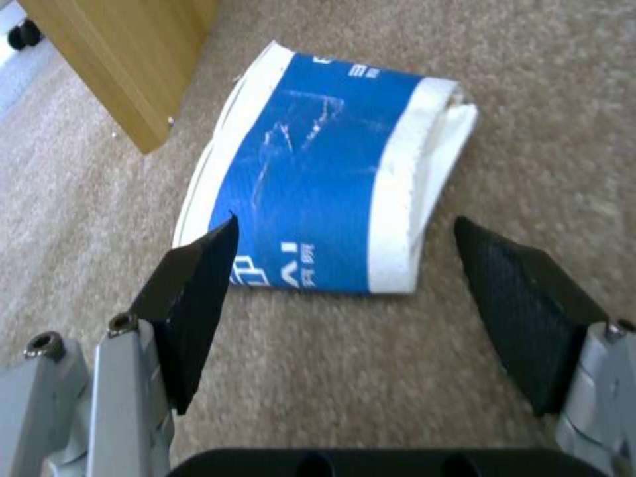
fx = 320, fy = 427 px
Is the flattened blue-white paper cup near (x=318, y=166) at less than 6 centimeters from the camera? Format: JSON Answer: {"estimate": false}
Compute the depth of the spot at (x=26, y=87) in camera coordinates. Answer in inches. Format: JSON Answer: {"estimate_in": 28.3}
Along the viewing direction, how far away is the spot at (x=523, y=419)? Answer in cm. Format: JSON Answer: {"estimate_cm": 8.5}
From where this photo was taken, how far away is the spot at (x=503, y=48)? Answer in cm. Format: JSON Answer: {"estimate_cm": 14.9}
